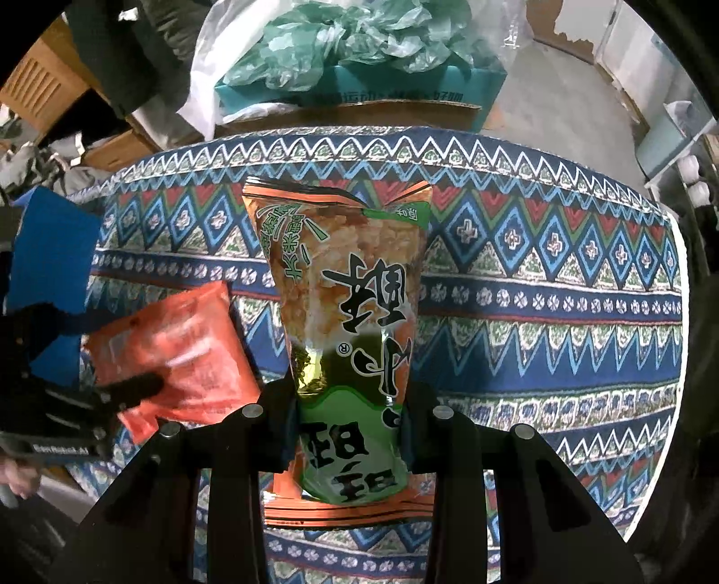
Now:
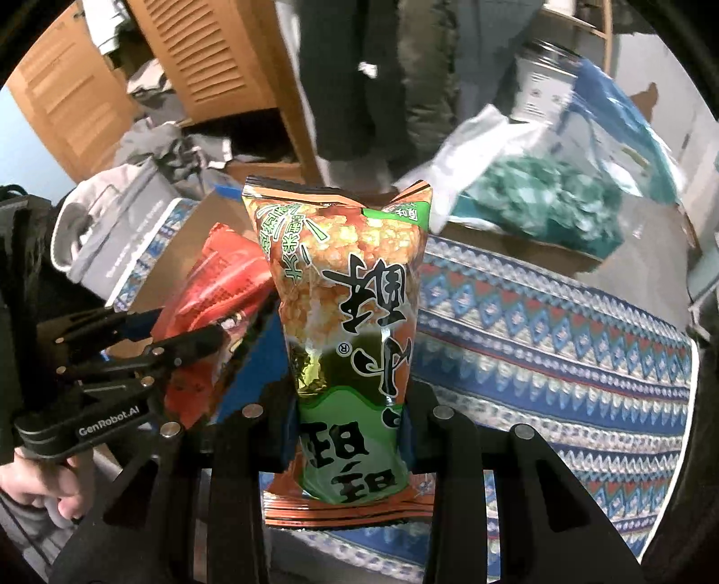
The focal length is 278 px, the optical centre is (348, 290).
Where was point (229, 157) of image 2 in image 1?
[83, 150]
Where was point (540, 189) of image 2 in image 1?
[312, 31]
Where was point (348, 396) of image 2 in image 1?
moved
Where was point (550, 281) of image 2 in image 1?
[315, 142]
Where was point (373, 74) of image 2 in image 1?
[134, 17]
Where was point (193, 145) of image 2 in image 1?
[51, 154]
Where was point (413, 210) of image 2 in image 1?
moved
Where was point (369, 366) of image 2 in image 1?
moved
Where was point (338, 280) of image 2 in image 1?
moved
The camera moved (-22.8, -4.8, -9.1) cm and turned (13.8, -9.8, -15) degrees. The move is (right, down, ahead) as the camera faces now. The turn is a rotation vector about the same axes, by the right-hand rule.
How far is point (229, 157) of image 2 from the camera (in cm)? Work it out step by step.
Match in image 1: (83, 150)
Lens distortion: too large to triangulate
Depth ≈ 85.1 cm
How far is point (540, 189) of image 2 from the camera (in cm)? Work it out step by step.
Match in image 1: (312, 31)
Lens distortion: too large to triangulate
Depth ≈ 32.2 cm
